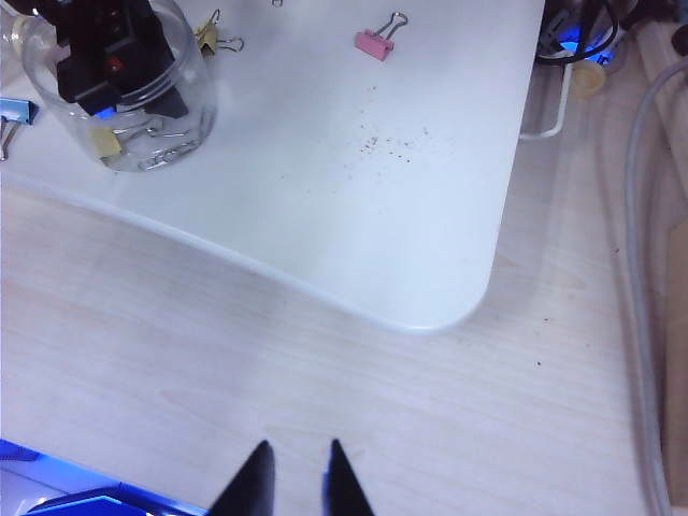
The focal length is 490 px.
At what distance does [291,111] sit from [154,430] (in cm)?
23.6

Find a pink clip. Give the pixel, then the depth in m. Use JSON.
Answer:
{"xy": [376, 41], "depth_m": 0.370}

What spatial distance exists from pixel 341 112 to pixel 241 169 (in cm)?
8.3

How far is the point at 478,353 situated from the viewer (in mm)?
344

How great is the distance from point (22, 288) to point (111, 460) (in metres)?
0.144

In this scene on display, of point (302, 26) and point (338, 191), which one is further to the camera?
point (302, 26)

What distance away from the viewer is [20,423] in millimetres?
320

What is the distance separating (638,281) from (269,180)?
0.280m

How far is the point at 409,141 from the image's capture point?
34.3 centimetres

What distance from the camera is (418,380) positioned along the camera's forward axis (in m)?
0.336

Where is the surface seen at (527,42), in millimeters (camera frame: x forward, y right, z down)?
(381, 137, -166)

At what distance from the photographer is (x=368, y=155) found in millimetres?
338

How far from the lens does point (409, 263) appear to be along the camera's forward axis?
0.307 meters

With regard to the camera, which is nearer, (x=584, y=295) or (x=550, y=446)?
(x=550, y=446)

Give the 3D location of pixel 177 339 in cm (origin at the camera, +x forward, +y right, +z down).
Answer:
(34.4, -12.1, 5.8)

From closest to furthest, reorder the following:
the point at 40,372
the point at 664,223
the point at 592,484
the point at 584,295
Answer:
the point at 592,484 < the point at 40,372 < the point at 584,295 < the point at 664,223

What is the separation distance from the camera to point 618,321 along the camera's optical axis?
0.355m

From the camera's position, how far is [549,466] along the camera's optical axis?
1.038 ft
